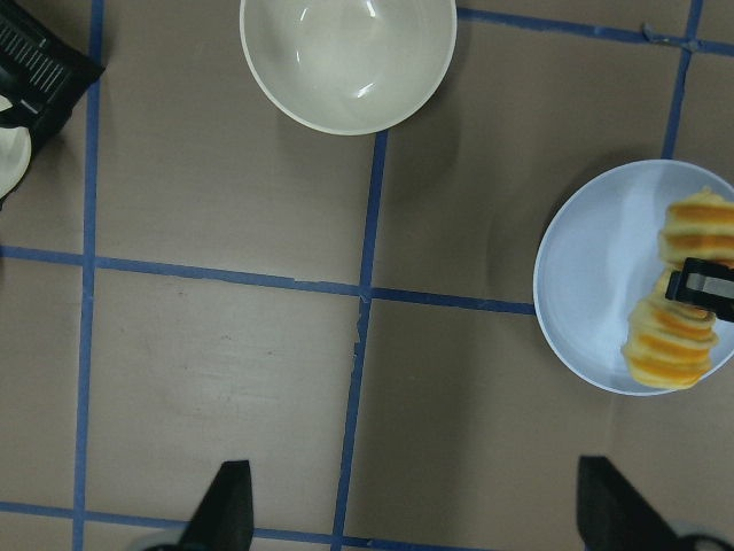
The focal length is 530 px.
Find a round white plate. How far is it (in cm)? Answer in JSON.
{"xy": [598, 263], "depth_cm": 46.7}
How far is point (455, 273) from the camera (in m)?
0.468
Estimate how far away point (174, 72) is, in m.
0.438
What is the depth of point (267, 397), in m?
0.481
